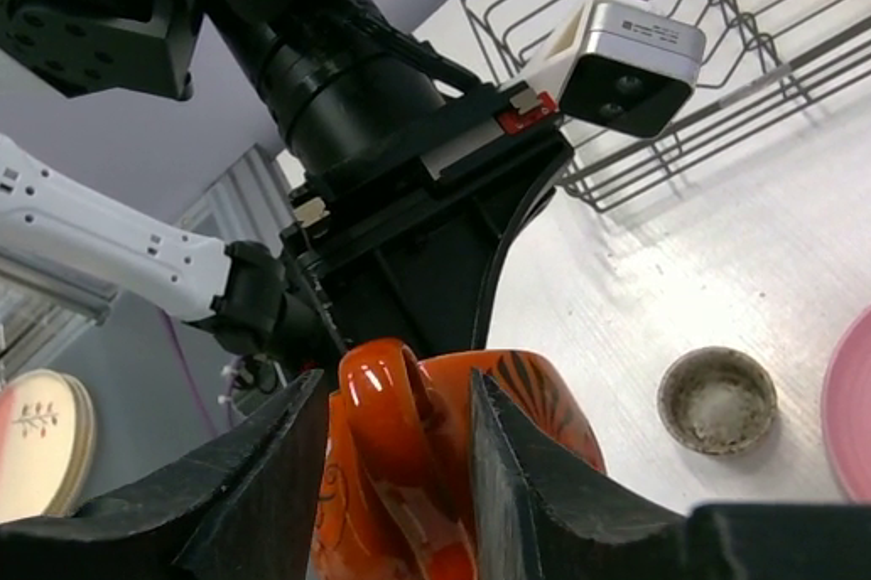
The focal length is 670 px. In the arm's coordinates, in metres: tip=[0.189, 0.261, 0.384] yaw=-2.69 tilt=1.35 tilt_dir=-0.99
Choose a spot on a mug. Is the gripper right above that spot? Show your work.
Mug: at (395, 526)
Spot straight below the gripper: (690, 539)
Offset right in the image: about -0.003 m
Offset up in the image: about -0.029 m
Image right, in the arm's axes = (cos(yaw), sin(yaw)) = (cos(-2.69), sin(-2.69)) = (-0.900, -0.436)
Image up, in the arm's axes = (-sin(yaw), cos(yaw)) = (0.436, -0.900)
Move = offset right * image right + offset up * image up = -0.003 * (-0.900, -0.436) + (-0.029) * (0.436, -0.900) = (-0.010, 0.027) m
Target = tip + move = (0.189, 0.261) + (-0.010, 0.027) = (0.179, 0.288) m
Length of the move = sqrt((-0.010)^2 + 0.027^2) = 0.029 m
Lined up (within 0.02 m)? 0.029 >= 0.02, so no
